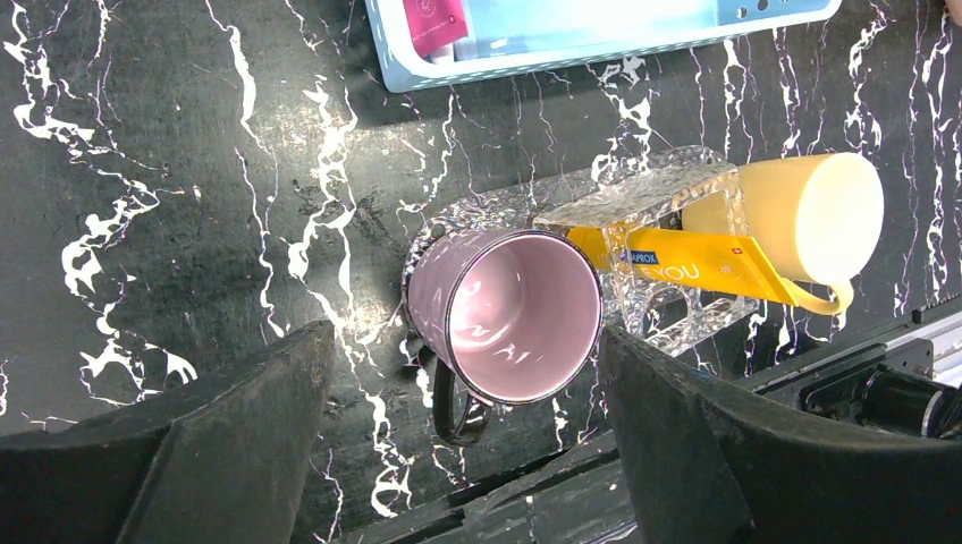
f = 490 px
In the left-right direction, how far is the yellow cup at [812, 195] from the fingers? Report lengths in m. right 0.201
In the left-right direction, how far is the yellow toothpaste tube from the fingers? Report lengths in m. right 0.121
In the left-right direction, how far is the blue basket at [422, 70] from the fingers? Report lengths in m. left 0.020
depth of the blue basket
Report lengths in m. Just the number. 0.217
